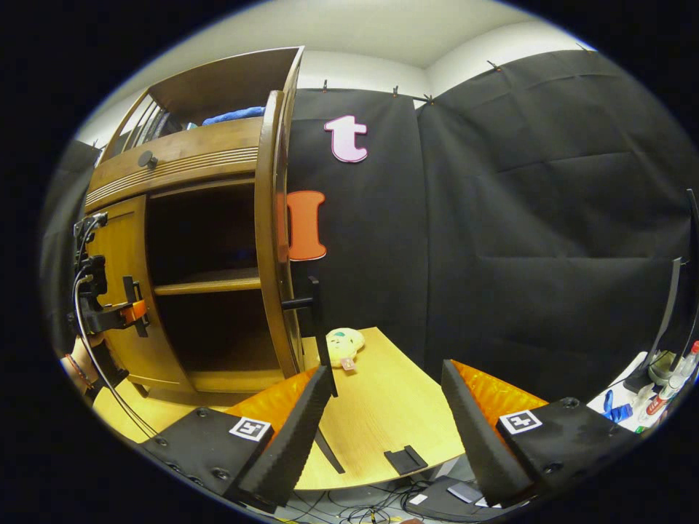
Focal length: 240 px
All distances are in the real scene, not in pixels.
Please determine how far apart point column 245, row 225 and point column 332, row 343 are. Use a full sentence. Point column 332, row 343 lies at a distance from point column 245, row 225 of about 59.2cm.
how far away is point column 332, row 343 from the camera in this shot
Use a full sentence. The depth of point column 332, row 343 is 80.4cm.
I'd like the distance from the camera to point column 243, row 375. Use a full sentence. Measured from the camera, point column 243, row 375 is 52.9cm away.
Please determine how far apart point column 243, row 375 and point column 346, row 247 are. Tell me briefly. Straight-line distance, point column 243, row 375 to point column 346, row 247: 77.6cm.
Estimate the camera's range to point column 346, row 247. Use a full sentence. In camera coordinates, point column 346, row 247 has a depth of 110.5cm.
